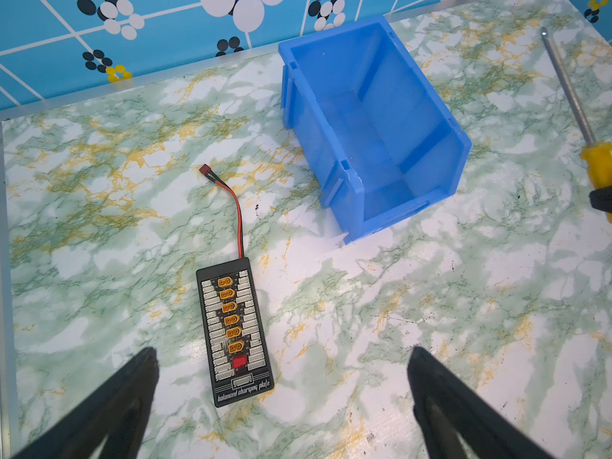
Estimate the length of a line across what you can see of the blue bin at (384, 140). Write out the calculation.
Actual size ≈ 24.4 cm
Edges: (329, 30), (414, 213)
Apparent size = √((414 - 329)² + (213 - 30)²) = 202 px
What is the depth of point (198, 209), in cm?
36.6
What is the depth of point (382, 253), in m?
0.364
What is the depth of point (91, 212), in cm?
35.6
